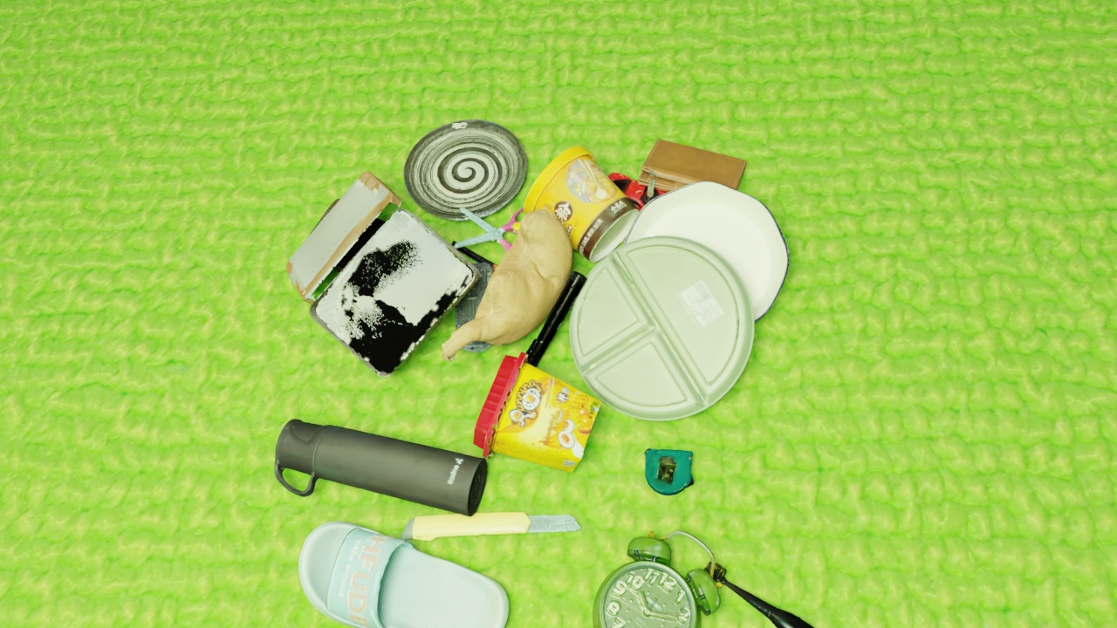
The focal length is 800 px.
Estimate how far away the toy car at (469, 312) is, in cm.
104.1
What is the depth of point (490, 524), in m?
0.910
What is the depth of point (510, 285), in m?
0.938
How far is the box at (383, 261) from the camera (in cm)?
101.2
